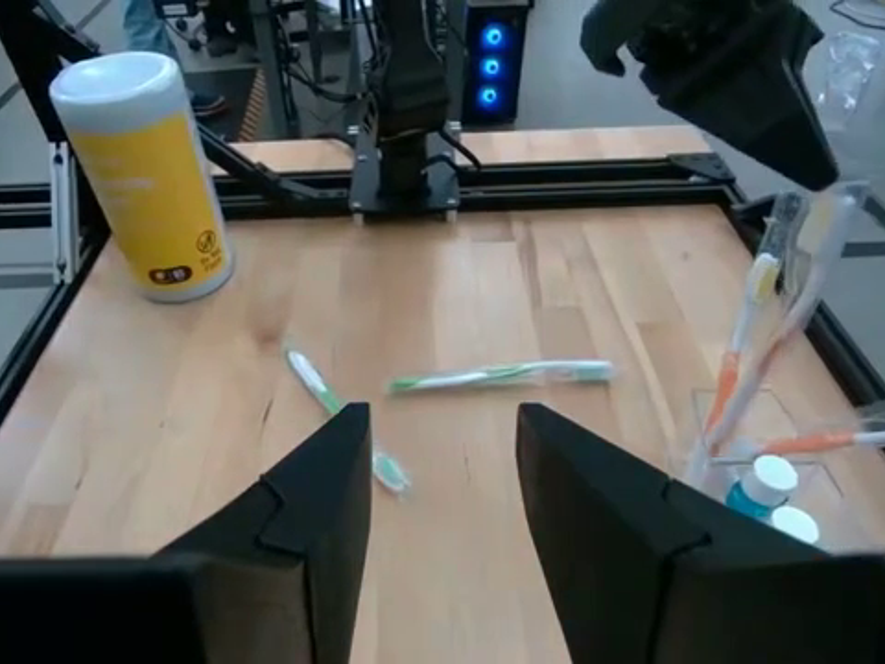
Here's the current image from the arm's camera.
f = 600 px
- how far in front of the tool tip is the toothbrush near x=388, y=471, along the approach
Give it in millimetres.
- roughly 288 millimetres
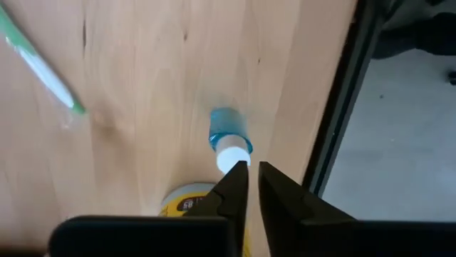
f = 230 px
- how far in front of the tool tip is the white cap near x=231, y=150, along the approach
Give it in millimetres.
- roughly 40 millimetres
